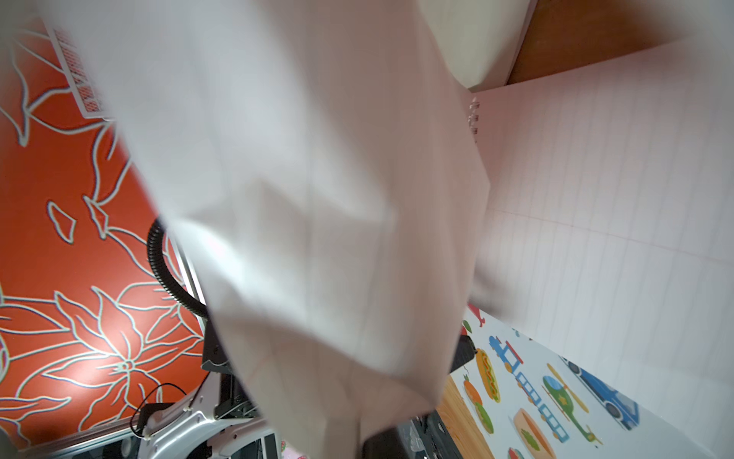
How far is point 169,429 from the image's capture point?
0.322m

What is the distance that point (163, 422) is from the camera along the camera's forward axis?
33.2 cm

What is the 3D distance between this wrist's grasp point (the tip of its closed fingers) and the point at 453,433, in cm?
33.8

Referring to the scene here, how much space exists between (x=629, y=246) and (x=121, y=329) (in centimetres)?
92.1

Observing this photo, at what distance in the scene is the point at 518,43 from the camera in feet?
0.544

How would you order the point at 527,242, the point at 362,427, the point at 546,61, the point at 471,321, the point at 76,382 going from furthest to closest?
the point at 76,382
the point at 471,321
the point at 527,242
the point at 546,61
the point at 362,427

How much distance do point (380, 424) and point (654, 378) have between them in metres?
0.152

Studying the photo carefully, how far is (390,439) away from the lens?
0.198ft

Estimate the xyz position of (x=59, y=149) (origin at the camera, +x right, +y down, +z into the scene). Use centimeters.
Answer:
(-60.1, -13.9, 51.2)

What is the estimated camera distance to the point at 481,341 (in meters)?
0.248

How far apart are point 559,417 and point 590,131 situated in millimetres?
177

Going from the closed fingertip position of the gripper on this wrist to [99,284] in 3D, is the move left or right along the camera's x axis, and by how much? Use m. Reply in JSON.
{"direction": "left", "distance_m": 0.606}

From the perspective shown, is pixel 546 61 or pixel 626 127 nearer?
pixel 626 127

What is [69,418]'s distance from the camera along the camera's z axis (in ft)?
2.183

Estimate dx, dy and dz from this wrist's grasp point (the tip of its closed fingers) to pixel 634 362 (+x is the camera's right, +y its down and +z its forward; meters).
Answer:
(0.140, 0.015, 0.036)

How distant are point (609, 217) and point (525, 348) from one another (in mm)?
113

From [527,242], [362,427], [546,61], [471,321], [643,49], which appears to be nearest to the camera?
[362,427]

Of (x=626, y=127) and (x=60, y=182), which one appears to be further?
(x=60, y=182)

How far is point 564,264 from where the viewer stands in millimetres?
159

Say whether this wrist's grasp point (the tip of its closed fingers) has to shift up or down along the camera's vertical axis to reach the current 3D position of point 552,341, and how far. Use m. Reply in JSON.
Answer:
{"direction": "down", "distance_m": 0.024}

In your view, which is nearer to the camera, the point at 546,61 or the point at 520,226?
the point at 546,61

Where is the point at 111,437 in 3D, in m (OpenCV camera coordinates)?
(-0.679, 0.544, 0.703)

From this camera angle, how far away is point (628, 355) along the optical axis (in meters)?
0.133

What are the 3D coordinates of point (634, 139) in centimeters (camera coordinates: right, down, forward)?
(12.8, -3.7, 11.9)

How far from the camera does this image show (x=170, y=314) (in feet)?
2.176

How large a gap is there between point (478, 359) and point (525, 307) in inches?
3.65

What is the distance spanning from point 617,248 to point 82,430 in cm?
114.7
